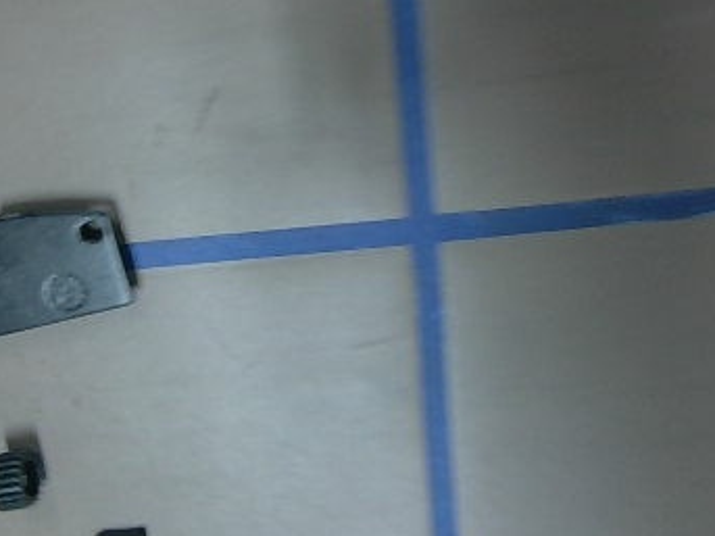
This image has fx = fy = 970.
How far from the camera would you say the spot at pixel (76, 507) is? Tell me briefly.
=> I'd say 37.7 cm.
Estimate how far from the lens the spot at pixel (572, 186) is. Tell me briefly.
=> Depth: 33.3 cm.
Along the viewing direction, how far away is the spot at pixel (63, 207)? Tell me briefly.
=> 34.0 cm.
